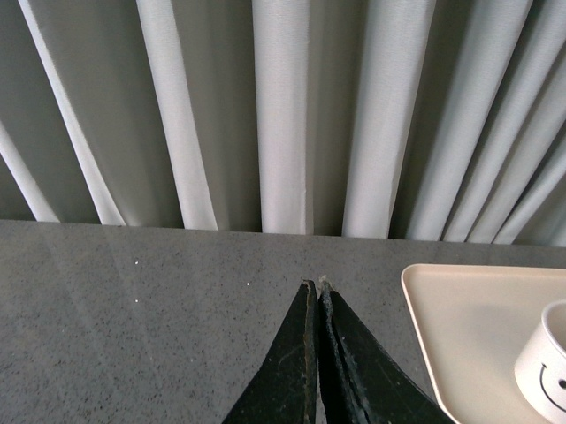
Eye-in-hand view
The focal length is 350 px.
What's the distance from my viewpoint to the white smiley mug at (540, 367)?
I'd estimate 31.3 cm.
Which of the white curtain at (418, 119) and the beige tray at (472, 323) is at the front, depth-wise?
Closer: the beige tray
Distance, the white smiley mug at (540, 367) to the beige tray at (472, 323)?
My estimate is 10.3 cm.
